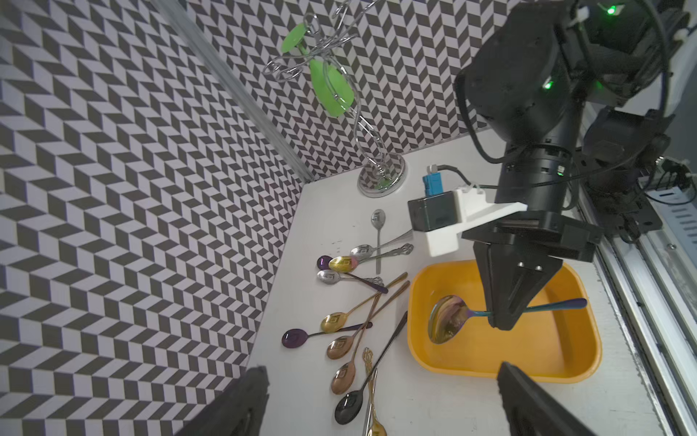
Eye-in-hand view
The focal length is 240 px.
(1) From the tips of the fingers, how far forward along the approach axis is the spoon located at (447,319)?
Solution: 108 millimetres.
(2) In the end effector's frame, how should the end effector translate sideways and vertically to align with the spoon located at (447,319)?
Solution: 75 millimetres to the right and 84 millimetres down.
